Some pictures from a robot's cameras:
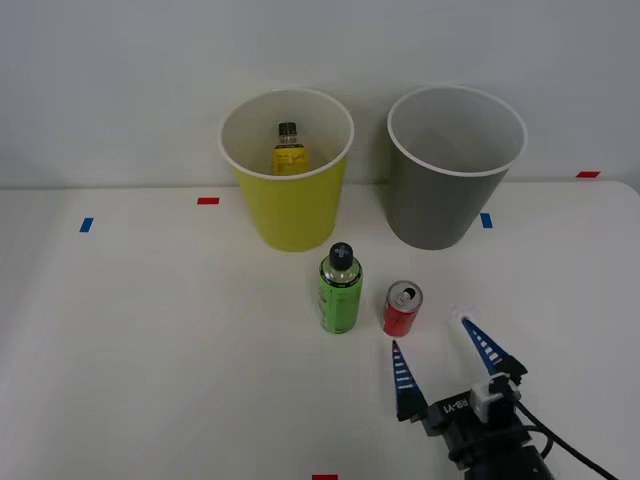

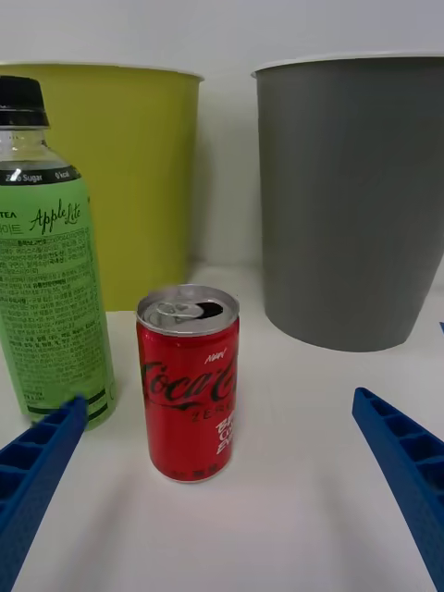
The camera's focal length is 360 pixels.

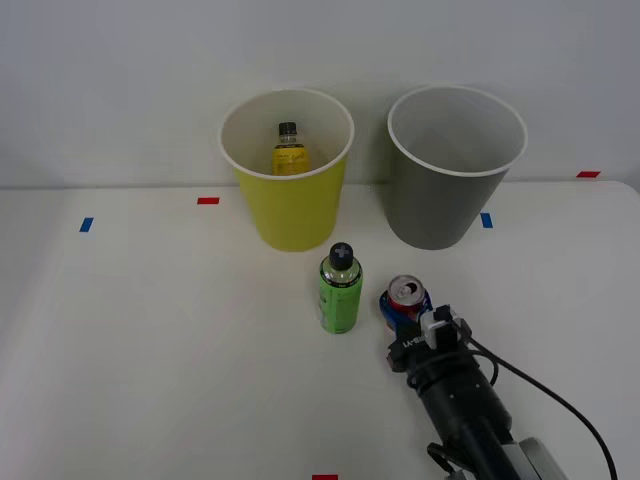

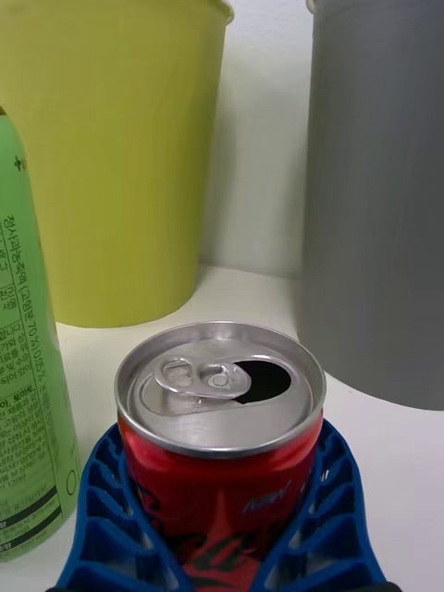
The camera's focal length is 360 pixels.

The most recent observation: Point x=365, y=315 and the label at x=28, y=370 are 0.190 metres apart.
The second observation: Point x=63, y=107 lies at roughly 0.294 metres from the camera.
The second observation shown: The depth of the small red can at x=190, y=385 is 0.175 metres.
